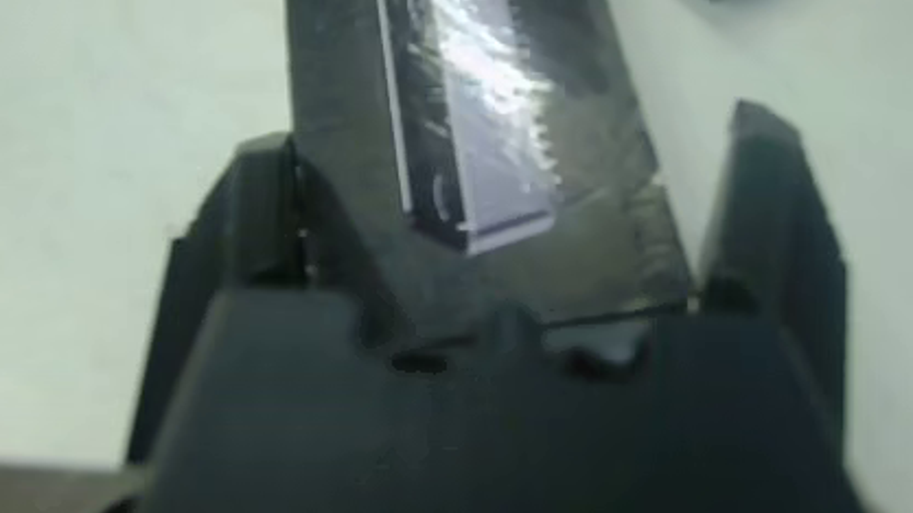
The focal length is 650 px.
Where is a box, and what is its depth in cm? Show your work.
Location: (474, 145)
Endpoints: (291, 87), (613, 34)
Apparent size = sqrt((613 - 291)^2 + (87 - 34)^2) = 326 px
Real size ≈ 5.2 cm
Depth = focal length * real size / apparent size = 650 * 5.2 / 326 = 10.4 cm
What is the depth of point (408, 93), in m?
0.10
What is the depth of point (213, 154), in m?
0.12
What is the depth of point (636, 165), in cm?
9.4
